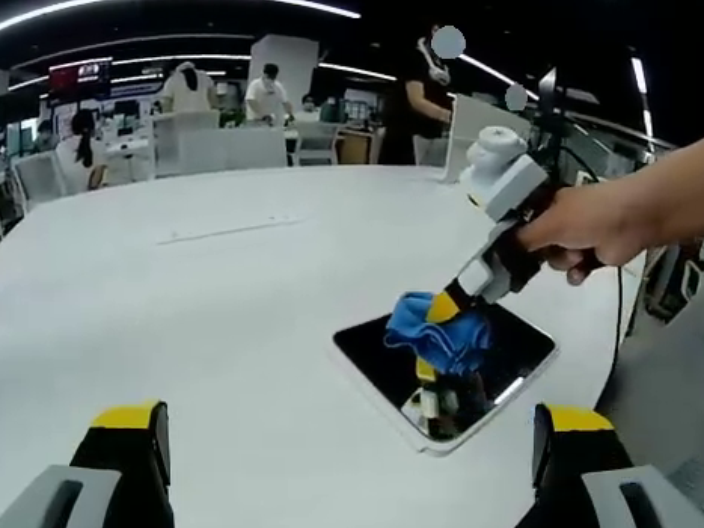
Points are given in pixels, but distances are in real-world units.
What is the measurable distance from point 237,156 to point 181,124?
33.09 inches

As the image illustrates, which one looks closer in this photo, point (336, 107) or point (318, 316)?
point (318, 316)

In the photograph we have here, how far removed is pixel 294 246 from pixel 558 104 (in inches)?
87.22

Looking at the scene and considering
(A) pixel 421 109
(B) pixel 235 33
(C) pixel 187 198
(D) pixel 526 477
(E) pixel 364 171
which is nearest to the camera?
(D) pixel 526 477

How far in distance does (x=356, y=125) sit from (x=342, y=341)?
5.468 m

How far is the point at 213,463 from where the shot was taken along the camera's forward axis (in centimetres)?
18.1

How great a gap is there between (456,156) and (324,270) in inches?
39.62

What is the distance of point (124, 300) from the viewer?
1.148 feet

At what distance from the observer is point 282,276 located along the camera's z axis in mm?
442

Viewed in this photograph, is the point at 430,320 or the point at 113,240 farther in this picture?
the point at 113,240

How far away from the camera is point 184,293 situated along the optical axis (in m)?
0.381

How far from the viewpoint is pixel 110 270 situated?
0.419 metres

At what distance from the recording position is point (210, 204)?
2.477 feet

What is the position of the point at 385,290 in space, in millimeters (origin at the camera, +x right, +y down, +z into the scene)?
(45, 35, 428)

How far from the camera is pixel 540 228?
0.228 meters

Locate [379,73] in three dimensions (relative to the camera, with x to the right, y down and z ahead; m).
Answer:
(0.498, -3.456, 5.032)

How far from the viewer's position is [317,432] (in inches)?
8.71

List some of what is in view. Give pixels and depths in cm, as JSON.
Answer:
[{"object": "crumpled blue cloth", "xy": [433, 329], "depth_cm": 30.3}, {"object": "smooth white round table", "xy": [154, 314], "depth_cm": 33.3}]
